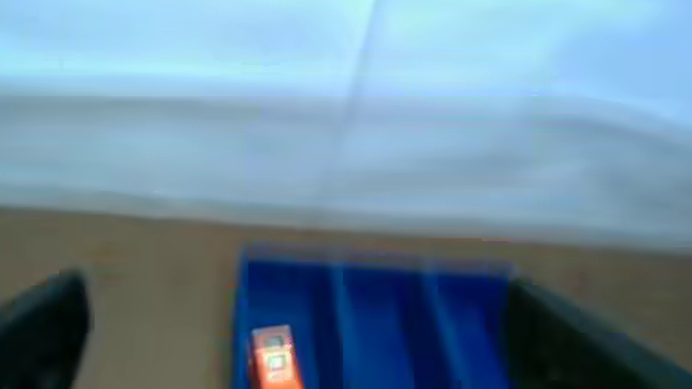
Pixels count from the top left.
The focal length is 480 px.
In camera coordinates, the orange box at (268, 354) has a depth of 16.9 inches.
Aligning the claw with the orange box in the gripper's frame takes 1.2 inches left and 11.8 inches down.
